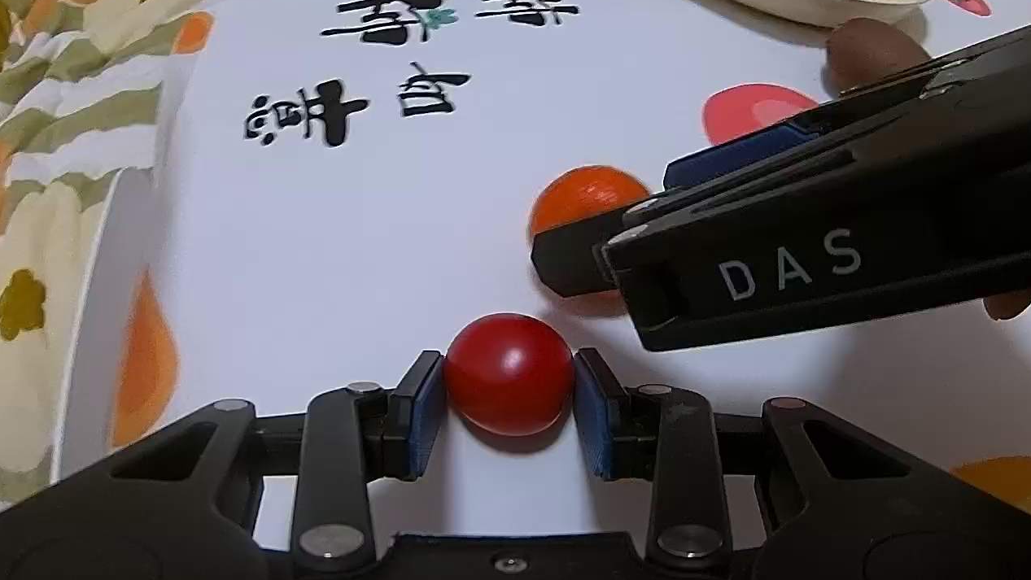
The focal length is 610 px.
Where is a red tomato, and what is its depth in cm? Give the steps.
Position in the image: (508, 370)
Edge pixels: (448, 348), (567, 398)
Size in the image = sqrt((567 - 448)^2 + (398 - 348)^2) = 129 px
True size ≈ 3.0 cm
Distance from the camera = focal length * true size / size in the image = 610 * 3.0 / 129 = 14.2 cm
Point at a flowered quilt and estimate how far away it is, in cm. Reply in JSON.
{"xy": [19, 66], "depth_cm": 61.9}
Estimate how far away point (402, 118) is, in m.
0.24
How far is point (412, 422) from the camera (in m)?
0.11
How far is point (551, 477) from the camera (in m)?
0.15
